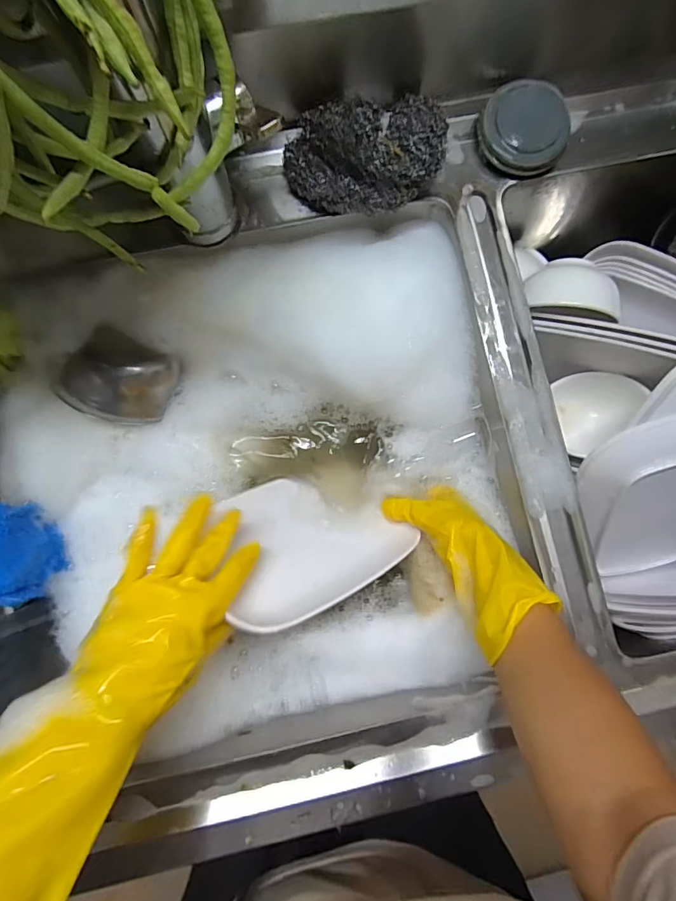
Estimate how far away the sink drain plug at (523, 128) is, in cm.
41.7
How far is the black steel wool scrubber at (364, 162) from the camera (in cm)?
40.4
